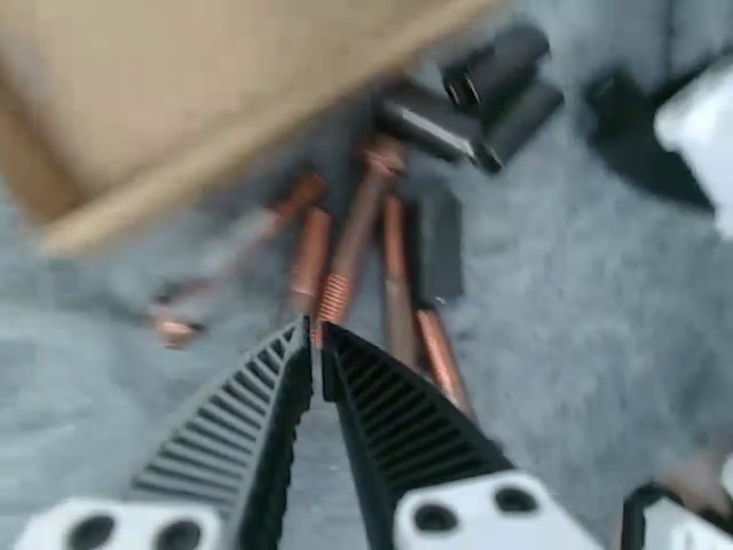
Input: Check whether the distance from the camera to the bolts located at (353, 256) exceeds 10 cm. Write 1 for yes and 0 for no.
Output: 1
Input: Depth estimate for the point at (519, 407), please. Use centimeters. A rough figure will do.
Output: 19 cm
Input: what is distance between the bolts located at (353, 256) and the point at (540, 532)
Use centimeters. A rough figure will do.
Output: 11 cm
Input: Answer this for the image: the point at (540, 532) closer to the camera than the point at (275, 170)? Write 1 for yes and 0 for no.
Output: 1
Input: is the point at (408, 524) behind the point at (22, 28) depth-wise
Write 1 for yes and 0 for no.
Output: 0
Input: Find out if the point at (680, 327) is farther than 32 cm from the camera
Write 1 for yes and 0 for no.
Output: 0
